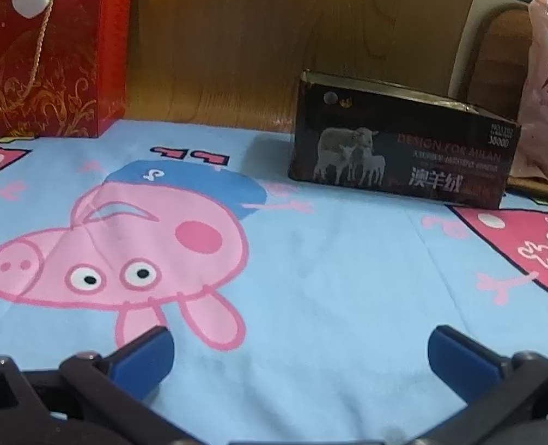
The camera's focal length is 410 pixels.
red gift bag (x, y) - (41, 52)
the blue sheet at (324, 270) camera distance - 22.0cm.
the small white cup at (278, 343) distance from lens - Not in this picture.
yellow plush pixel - No yellow plush in view.
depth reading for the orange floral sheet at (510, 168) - Orange floral sheet not visible.
